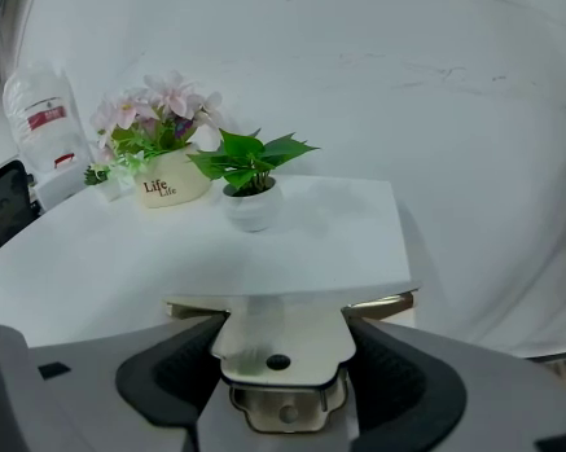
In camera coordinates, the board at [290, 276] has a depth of 14.8 cm.
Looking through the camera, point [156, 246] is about 19.8 cm away.
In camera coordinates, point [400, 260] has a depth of 14.7 cm.
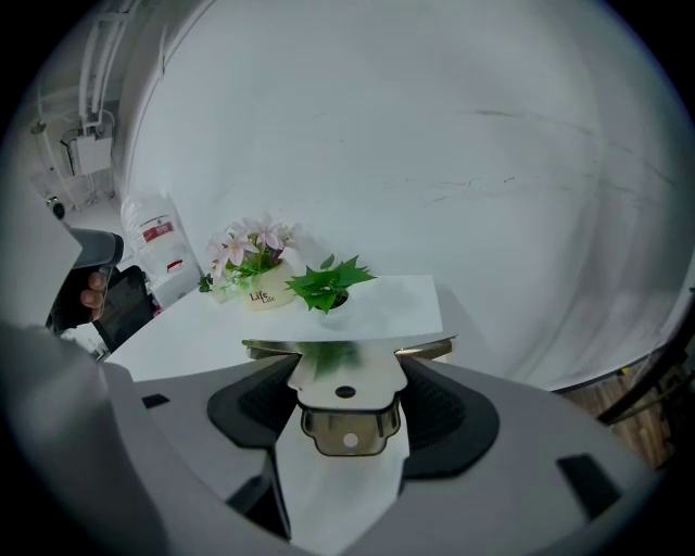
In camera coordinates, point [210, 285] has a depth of 35.9 cm.
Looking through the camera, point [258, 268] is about 27.5 cm away.
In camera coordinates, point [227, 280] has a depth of 23.2 cm.
